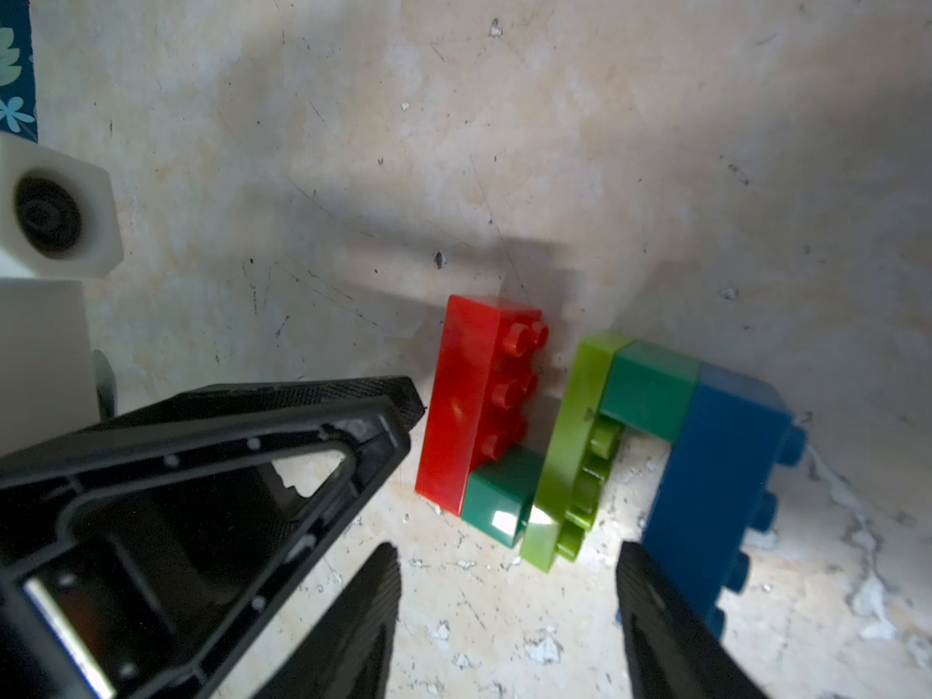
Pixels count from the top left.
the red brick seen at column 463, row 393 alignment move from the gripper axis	left: 1 cm and up: 2 cm
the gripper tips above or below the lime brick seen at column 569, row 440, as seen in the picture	below
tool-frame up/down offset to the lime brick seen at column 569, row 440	up: 2 cm
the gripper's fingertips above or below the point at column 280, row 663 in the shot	above
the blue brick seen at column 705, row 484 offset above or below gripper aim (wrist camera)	up: 2 cm
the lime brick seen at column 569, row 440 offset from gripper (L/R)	right: 2 cm
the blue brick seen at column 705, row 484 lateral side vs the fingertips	right
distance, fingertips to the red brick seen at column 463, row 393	4 cm
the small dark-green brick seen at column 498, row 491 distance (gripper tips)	2 cm
